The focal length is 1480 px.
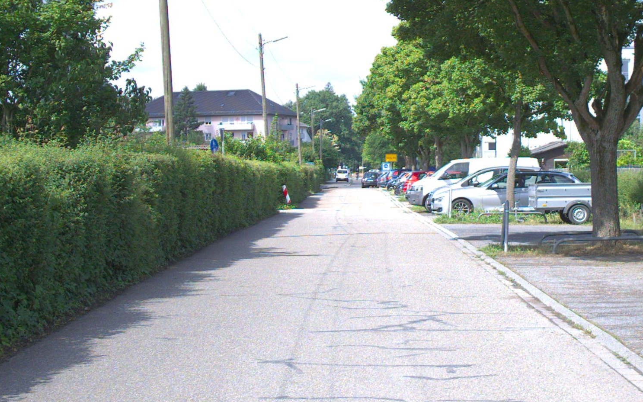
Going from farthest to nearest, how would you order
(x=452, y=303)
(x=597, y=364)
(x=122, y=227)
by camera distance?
(x=122, y=227)
(x=452, y=303)
(x=597, y=364)

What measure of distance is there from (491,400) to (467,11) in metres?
18.5

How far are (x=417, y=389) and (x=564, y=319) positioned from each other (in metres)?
5.01

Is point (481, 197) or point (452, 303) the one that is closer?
point (452, 303)

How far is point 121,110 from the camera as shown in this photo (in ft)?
75.1

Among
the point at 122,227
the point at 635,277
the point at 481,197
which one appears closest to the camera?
the point at 122,227

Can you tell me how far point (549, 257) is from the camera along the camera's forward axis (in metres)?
24.2

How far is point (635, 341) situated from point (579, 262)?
33.3 feet

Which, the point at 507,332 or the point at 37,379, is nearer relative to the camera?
the point at 37,379

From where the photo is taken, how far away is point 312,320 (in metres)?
14.6

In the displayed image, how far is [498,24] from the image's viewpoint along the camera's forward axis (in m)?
25.2

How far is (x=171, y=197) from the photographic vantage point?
68.6 feet

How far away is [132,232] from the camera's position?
61.0 ft

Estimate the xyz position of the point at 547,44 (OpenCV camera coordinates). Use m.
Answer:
(3.85, -2.65, 25.20)

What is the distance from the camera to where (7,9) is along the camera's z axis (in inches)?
825

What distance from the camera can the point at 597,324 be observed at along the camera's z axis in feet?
45.7

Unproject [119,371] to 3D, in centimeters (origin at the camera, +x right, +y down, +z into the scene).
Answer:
(-148, 124, 1091)

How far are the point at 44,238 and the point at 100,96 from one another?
29.4 feet

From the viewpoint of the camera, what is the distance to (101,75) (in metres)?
22.1

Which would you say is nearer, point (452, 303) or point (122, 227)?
point (452, 303)

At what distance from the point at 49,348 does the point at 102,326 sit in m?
1.56

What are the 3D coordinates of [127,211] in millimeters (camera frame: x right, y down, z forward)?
(-2344, 132, 17940)

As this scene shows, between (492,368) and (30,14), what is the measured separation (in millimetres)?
12425
